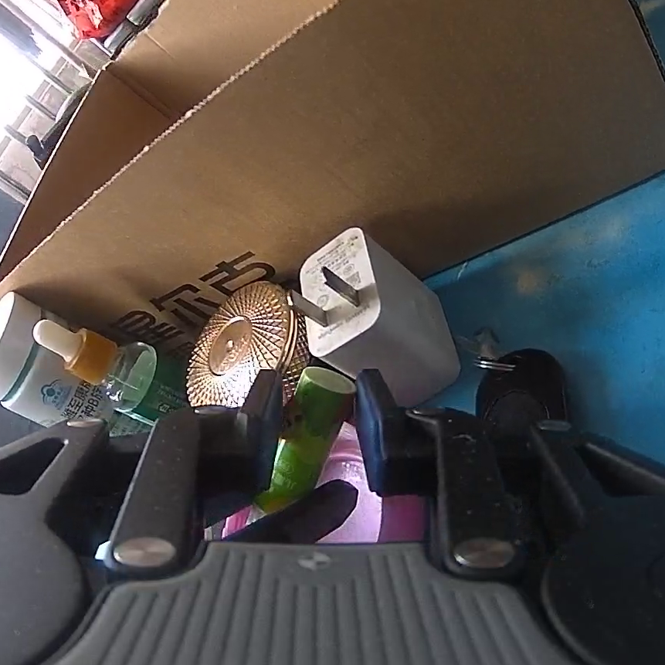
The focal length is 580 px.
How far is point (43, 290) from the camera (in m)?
0.252
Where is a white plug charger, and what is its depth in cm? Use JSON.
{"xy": [375, 317], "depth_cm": 16.6}
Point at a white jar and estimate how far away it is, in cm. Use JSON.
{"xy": [5, 356], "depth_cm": 22.9}
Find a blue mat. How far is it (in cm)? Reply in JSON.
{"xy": [653, 279], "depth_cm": 15.9}
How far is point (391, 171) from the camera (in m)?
0.182
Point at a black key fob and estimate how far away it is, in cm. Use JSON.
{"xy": [526, 385], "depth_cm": 16.3}
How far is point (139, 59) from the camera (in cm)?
40.6
